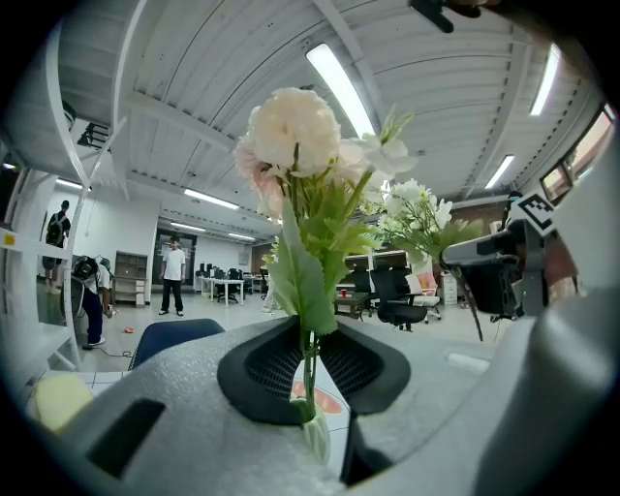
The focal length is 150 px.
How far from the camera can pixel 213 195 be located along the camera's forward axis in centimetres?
324.1

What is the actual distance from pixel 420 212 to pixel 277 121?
28.2cm

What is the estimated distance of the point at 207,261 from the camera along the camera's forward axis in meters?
4.459

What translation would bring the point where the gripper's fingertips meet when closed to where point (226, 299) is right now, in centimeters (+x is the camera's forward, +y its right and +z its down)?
(354.6, -237.1, 154.0)

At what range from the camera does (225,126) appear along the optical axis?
1.548 meters

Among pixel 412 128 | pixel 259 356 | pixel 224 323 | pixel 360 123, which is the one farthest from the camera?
pixel 224 323

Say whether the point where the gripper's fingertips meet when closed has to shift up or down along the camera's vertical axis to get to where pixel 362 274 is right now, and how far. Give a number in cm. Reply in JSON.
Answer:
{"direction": "down", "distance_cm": 66.3}

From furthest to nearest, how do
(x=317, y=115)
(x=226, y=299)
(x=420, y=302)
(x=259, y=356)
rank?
(x=226, y=299)
(x=420, y=302)
(x=317, y=115)
(x=259, y=356)

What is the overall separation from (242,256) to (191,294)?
2.433 metres

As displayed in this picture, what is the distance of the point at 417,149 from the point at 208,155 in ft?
11.778

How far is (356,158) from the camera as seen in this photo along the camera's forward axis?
9.2 cm

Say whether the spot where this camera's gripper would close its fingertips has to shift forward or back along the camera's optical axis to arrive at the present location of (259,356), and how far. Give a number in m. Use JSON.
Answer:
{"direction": "back", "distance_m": 0.050}

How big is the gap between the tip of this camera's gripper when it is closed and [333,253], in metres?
0.050

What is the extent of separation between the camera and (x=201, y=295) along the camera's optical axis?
4435 mm

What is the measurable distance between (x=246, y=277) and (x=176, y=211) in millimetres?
3232

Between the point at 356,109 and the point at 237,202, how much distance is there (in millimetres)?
3605

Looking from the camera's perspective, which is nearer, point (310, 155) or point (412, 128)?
point (310, 155)

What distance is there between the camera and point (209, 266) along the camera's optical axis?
444.8 centimetres

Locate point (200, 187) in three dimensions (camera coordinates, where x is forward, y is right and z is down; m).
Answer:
(2.850, -2.586, -1.322)

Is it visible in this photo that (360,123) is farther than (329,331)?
Yes

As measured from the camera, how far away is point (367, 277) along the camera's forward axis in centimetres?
313.0

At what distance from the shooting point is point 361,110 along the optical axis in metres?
1.162

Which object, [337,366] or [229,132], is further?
[229,132]

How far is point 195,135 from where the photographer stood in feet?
4.563

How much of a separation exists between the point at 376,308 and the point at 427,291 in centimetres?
127.7

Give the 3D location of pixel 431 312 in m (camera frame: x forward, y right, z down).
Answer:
(2.283, 2.442, 1.389)

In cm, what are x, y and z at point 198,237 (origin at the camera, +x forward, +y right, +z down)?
(441.2, -392.4, -19.9)
